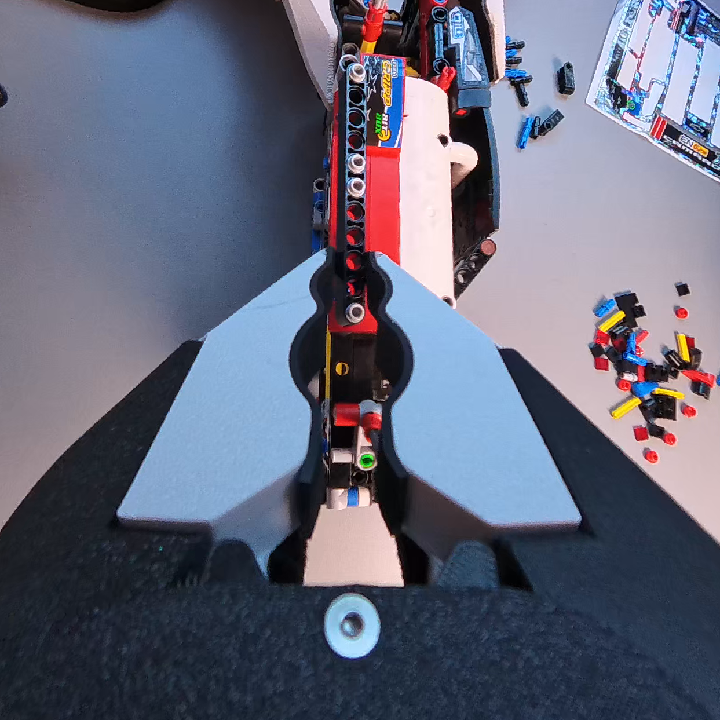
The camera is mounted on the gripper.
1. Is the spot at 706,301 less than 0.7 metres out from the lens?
yes
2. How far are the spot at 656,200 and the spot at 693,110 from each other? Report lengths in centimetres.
around 9.8 centimetres
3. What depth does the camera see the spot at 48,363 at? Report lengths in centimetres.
around 23.2 centimetres
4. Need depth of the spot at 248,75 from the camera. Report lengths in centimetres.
around 26.5 centimetres
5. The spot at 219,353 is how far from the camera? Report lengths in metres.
around 0.093 metres
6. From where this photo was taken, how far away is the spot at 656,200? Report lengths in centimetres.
around 34.2 centimetres
